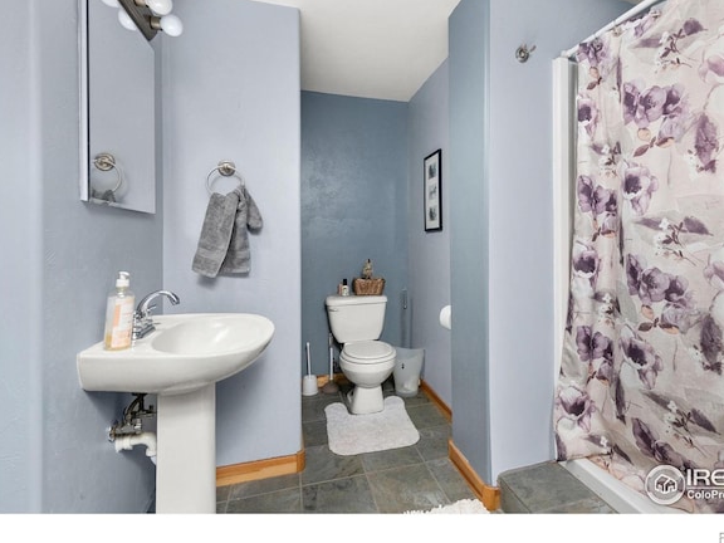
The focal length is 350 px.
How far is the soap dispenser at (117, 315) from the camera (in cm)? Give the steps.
Edge pixels: (123, 271), (117, 350)
True size parallel to the image plane ≈ 23.9 cm
Apparent size = sqrt((123 - 117)^2 + (350 - 271)^2) = 79 px
Depth = focal length * true size / apparent size = 350 * 23.9 / 79 = 105.9 cm
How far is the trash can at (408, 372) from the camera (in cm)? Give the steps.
Edge pixels: (410, 348), (404, 397)
True size parallel to the image plane ≈ 36.9 cm
Apparent size = sqrt((410 - 404)^2 + (397 - 348)^2) = 49 px
Depth = focal length * true size / apparent size = 350 * 36.9 / 49 = 263.6 cm
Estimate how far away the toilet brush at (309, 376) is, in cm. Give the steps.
Edge pixels: (309, 342), (309, 396)
True size parallel to the image plane ≈ 40.4 cm
Apparent size = 396 - 342 = 54 px
Depth = focal length * true size / apparent size = 350 * 40.4 / 54 = 261.9 cm
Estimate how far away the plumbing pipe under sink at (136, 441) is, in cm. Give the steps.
Edge pixels: (114, 446), (156, 446)
True size parallel to the image plane ≈ 14.7 cm
Apparent size = 156 - 114 = 42 px
Depth = focal length * true size / apparent size = 350 * 14.7 / 42 = 122.5 cm
